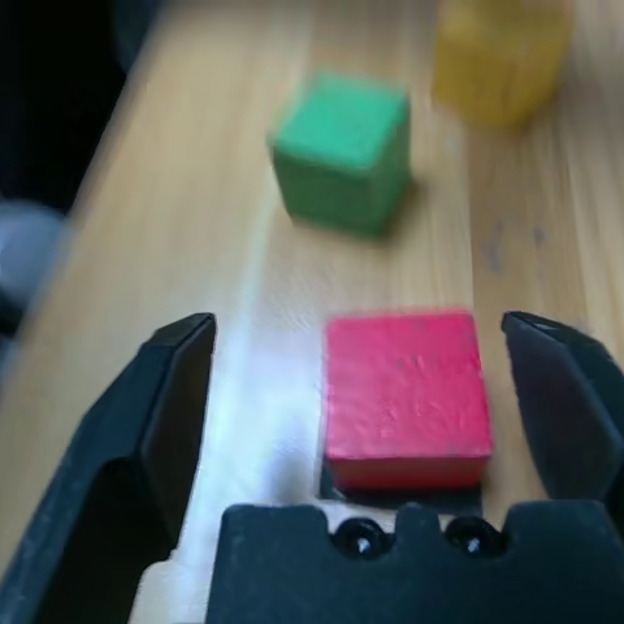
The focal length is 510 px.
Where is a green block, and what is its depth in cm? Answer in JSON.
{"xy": [341, 146], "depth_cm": 18.4}
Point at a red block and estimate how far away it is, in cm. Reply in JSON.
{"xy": [407, 412], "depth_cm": 13.2}
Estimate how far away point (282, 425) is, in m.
0.17
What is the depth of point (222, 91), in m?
0.27
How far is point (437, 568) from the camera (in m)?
0.06
